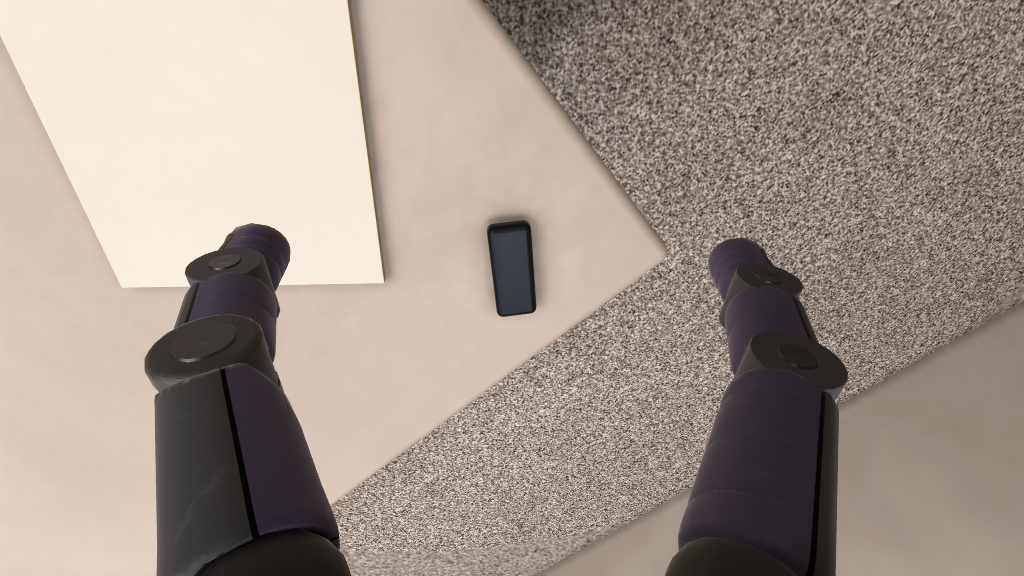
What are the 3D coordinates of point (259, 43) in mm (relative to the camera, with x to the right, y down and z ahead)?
(-218, -211, 369)

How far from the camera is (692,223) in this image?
1.380 metres

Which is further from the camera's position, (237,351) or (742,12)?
(742,12)

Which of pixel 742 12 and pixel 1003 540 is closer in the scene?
pixel 742 12

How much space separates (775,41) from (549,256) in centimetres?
109.4

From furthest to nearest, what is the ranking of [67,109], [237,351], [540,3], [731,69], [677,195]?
[677,195], [731,69], [540,3], [67,109], [237,351]

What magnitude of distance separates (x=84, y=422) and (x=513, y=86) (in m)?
0.698

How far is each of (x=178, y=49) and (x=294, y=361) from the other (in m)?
0.352

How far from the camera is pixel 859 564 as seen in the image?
153.1cm

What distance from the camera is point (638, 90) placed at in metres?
1.164

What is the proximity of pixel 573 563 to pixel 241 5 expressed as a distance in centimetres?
259.8

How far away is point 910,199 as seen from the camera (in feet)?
4.642

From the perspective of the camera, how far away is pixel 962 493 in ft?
4.831

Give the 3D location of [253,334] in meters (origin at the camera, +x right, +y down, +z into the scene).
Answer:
(-0.051, 0.009, 0.084)

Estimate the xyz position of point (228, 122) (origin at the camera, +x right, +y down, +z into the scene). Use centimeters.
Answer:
(-26.3, -15.4, 39.7)

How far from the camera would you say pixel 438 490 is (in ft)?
6.302

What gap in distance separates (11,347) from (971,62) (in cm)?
214.0

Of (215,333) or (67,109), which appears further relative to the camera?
(67,109)

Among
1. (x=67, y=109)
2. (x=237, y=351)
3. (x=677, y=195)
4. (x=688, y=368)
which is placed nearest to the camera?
(x=237, y=351)

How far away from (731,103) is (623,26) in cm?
38.4

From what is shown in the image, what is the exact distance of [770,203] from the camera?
1.372 meters

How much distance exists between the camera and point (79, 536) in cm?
67.9

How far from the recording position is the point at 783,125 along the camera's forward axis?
4.102 feet
